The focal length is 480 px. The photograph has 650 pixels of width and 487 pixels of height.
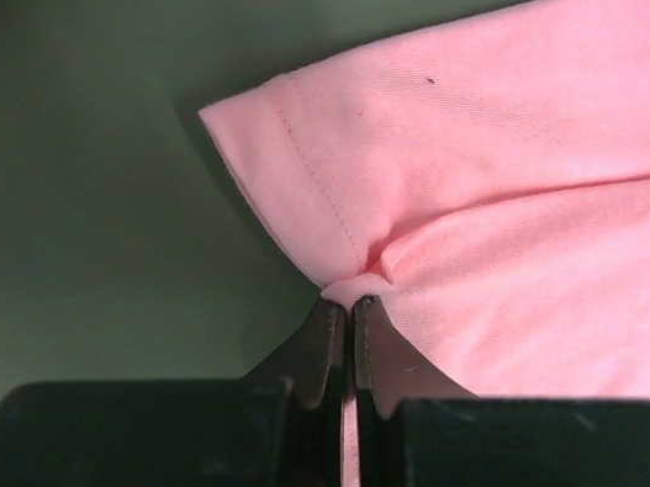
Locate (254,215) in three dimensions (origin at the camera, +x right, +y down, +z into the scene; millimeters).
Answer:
(-20, -8, 139)

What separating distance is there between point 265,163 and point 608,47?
100 mm

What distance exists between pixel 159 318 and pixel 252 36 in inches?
3.36

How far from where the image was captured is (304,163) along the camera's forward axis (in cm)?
13.0

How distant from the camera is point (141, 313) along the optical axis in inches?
5.75

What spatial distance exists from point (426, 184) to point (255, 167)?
0.157 feet

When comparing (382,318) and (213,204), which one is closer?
(382,318)

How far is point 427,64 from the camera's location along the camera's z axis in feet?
0.411

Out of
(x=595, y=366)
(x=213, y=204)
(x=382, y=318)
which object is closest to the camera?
(x=382, y=318)

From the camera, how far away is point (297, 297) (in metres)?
0.149

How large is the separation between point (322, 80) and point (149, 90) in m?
0.045

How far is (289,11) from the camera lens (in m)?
0.122

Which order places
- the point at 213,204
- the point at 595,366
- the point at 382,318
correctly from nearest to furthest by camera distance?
the point at 382,318
the point at 213,204
the point at 595,366

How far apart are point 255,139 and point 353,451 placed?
0.080 metres

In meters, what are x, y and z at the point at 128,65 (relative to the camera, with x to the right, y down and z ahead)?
(-0.050, -0.045, 0.123)

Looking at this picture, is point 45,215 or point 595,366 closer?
point 45,215

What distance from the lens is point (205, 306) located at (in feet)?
0.483

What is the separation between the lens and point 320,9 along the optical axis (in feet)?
0.403

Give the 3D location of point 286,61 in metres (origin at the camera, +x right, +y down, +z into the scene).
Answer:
(-0.010, -0.048, 0.126)

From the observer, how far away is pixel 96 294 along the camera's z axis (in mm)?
143

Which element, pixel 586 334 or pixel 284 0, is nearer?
pixel 284 0

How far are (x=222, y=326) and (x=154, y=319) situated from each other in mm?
20

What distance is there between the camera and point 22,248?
136 mm
